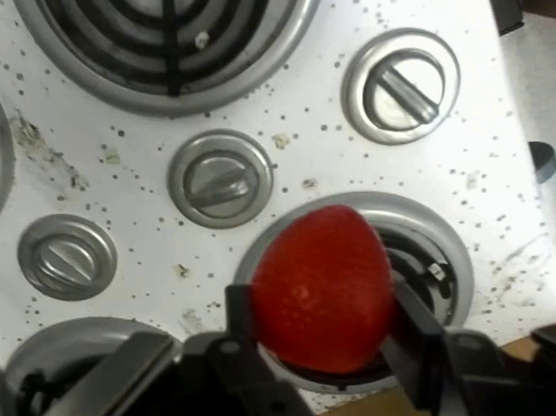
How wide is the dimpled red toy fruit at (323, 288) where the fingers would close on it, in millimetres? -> 39 millimetres or so.
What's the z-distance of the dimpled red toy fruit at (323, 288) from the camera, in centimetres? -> It's 14.6 centimetres away.
